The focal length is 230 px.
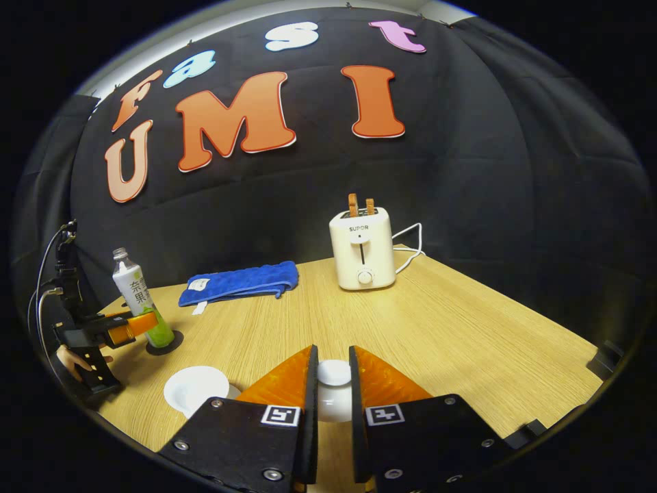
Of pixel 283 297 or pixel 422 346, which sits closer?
pixel 422 346

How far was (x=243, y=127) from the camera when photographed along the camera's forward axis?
510mm

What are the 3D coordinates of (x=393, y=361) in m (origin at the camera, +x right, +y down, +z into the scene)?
(0.075, 0.151, 0.215)

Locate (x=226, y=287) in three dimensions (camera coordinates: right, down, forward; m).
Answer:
(-0.259, 0.118, 0.509)

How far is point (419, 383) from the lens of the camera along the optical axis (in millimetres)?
168

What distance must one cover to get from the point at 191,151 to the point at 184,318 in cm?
53.2

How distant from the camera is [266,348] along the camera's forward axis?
0.284 m

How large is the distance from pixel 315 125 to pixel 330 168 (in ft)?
0.500

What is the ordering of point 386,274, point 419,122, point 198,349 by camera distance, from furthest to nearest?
1. point 419,122
2. point 386,274
3. point 198,349

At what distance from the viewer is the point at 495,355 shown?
6.54 inches

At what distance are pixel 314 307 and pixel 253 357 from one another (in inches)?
6.38

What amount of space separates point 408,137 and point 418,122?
73 mm

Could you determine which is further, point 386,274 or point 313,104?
point 313,104

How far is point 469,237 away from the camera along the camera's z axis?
55.2cm

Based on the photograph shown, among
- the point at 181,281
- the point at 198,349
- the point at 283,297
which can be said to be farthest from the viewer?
the point at 181,281

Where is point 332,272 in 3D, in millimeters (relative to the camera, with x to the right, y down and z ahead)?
(10, 77, 561)

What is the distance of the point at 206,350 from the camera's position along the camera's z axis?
10.98 inches

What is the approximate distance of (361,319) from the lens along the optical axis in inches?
12.89

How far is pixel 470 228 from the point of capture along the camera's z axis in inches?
21.40

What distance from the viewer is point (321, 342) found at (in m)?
0.285

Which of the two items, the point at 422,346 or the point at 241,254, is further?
the point at 241,254

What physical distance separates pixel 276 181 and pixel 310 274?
30.6 cm

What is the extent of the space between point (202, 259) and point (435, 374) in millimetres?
701
